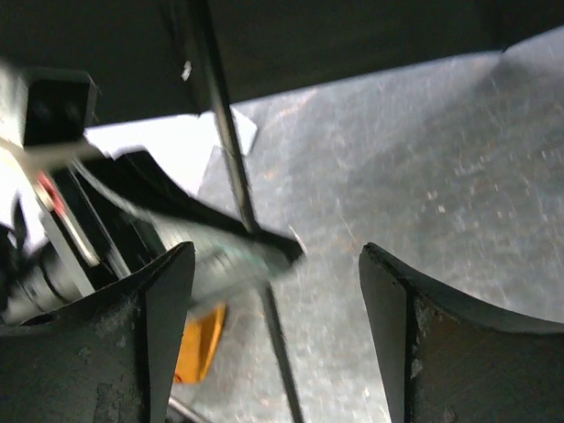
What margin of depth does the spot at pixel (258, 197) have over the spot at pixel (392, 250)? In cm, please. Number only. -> 24.1
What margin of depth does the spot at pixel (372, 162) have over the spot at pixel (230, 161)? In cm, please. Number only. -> 36.2
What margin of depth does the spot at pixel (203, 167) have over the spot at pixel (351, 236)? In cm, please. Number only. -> 39.9
